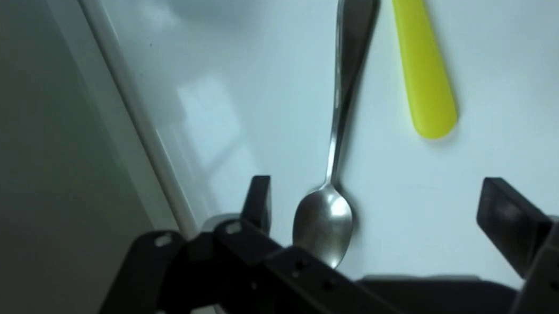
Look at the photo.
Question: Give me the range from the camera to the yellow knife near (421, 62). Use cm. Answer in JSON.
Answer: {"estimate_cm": 19.1}

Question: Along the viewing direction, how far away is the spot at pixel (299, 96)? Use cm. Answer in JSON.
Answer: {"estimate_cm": 21.5}

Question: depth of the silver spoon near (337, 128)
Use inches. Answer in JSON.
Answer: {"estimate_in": 8.3}

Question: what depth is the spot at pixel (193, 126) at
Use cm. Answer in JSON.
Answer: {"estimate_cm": 23.6}

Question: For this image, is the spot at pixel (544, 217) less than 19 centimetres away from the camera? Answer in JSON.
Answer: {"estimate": true}

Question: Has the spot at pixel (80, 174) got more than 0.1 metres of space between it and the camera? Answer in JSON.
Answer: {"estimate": true}

